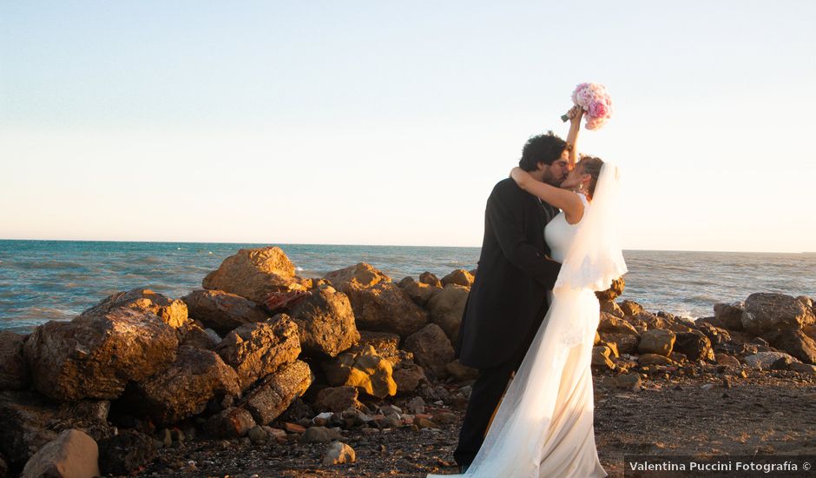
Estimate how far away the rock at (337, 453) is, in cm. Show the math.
Edge pixels: (322, 458), (356, 458)
Real size ~ 25.9 cm
Apparent size = 356 - 322 = 34 px
Focal length ~ 660 px
Distance = focal length * real size / apparent size = 660 * 25.9 / 34 = 502.8 cm
